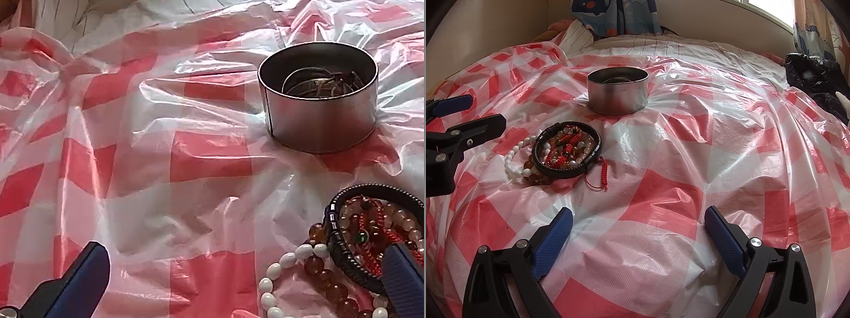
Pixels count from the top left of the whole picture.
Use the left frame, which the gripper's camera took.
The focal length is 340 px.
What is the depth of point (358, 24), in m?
0.373
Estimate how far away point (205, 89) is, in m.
0.312
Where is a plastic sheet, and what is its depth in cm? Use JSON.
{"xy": [190, 178], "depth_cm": 22.9}
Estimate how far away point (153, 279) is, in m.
0.188
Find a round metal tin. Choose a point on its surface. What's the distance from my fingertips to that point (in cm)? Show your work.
Where the fingertips would meet: pixel (242, 239), depth ≈ 13.1 cm
Round metal tin: pixel (318, 103), depth ≈ 23.1 cm
Forward = object depth − fingertip depth = 23.1 − 13.1 = 10.0 cm
Right of the fingertips ≈ 5.3 cm
Down from the fingertips ≈ -6.8 cm
Total distance = √(forward² + right² + down²) = √(10.0² + 5.3² + (-6.8)²) = 13.2 cm
